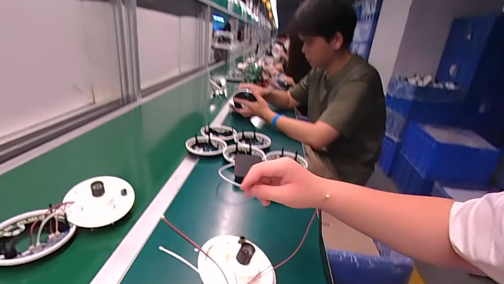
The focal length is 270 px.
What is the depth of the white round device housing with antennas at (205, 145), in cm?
92.1
